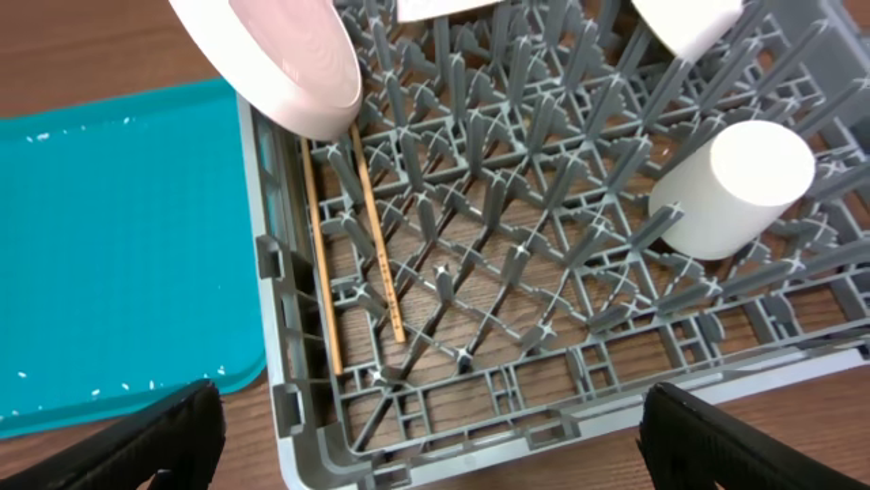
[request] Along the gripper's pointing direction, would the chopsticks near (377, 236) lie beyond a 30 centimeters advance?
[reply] nope
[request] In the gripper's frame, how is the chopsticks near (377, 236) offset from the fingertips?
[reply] left by 4.6 centimeters; down by 7.4 centimeters; forward by 25.9 centimeters
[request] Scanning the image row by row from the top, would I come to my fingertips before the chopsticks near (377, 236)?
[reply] nope
